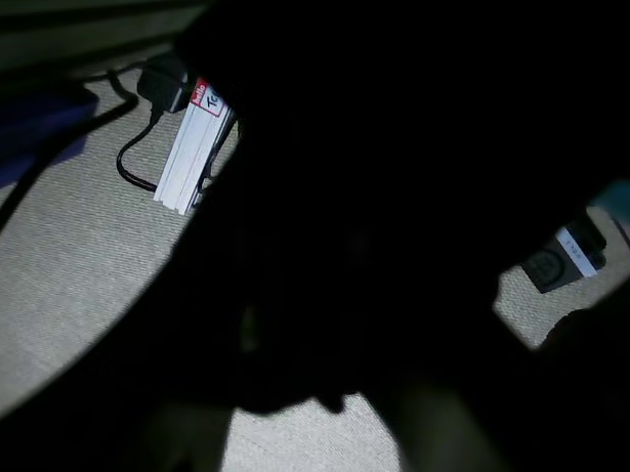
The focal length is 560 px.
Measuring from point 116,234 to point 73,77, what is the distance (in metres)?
0.785

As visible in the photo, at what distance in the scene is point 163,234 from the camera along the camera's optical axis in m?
1.059

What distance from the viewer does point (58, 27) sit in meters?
0.272

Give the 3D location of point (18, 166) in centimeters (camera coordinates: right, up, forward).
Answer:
(-15.8, 3.7, 29.8)

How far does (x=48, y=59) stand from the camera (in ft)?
0.942

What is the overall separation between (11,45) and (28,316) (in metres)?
1.082

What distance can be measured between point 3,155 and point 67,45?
0.216ft

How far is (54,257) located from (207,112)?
1.533 feet

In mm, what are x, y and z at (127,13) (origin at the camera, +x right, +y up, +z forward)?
(-108, 129, 321)

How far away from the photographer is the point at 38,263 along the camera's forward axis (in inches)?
44.59

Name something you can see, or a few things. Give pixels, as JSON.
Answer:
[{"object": "large black fabric t-shirt", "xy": [476, 58]}]

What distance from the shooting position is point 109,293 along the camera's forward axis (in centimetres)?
113.3

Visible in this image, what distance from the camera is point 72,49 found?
0.301 meters

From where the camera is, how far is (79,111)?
0.326m

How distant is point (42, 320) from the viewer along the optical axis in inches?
46.77
